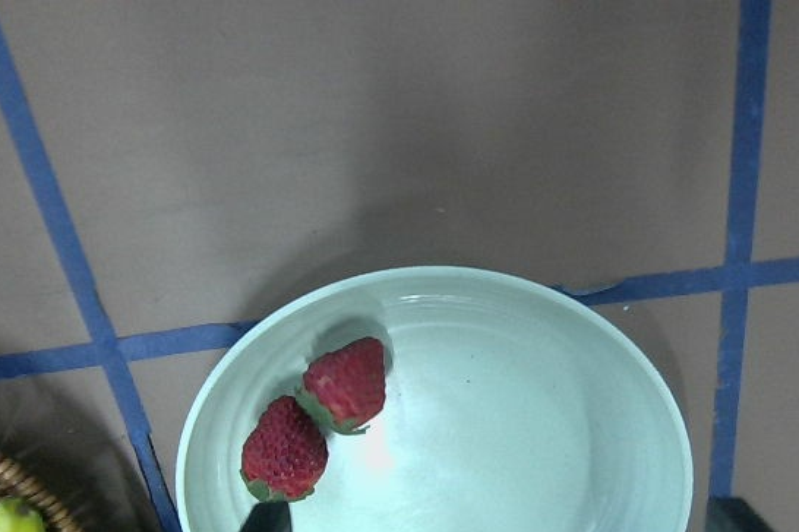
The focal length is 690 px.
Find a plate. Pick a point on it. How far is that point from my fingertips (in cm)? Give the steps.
Where the fingertips would meet: at (497, 514), depth ≈ 15.9 cm
Plate: at (515, 490), depth ≈ 28.4 cm
Forward = object depth - fingertip depth = 28.4 - 15.9 = 12.5 cm
Right of the fingertips ≈ 1.7 cm
Down from the fingertips ≈ 2.0 cm
Total distance = √(forward² + right² + down²) = √(12.5² + 1.7² + 2.0²) = 12.8 cm
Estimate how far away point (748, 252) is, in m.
0.249
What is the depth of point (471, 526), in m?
0.291
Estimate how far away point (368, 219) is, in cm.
24.1
